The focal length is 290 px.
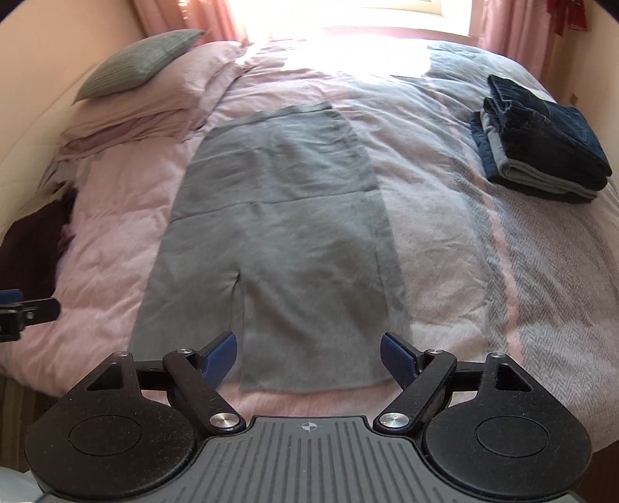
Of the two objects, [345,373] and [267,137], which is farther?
[267,137]

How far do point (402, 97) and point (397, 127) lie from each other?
162mm

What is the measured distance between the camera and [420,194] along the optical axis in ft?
1.640

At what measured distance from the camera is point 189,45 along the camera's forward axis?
0.757m

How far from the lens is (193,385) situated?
7.2 centimetres

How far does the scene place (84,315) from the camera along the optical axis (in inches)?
18.07

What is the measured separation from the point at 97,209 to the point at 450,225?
0.880 metres

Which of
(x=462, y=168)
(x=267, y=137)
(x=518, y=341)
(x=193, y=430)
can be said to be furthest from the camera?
(x=267, y=137)

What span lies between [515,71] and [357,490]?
4.387 feet

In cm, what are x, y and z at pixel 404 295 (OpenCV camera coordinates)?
(14.0, 4.2, 40.7)

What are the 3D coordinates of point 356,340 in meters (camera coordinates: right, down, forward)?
(0.066, 0.102, 0.391)

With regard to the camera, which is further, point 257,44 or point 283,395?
point 257,44

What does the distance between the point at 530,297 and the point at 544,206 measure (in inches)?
9.39

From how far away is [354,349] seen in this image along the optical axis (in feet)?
1.263

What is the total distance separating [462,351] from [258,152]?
57.6 cm

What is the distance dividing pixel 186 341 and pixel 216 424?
41.0 centimetres

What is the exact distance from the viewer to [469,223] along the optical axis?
1.488 feet

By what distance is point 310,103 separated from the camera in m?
0.730

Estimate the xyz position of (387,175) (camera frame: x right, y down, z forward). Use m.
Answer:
(0.156, -0.184, 0.544)

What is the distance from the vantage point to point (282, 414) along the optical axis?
35.3cm

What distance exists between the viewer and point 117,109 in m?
0.717

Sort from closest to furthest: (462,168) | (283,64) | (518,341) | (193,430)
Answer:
(193,430)
(518,341)
(462,168)
(283,64)

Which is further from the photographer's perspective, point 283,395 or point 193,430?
point 283,395
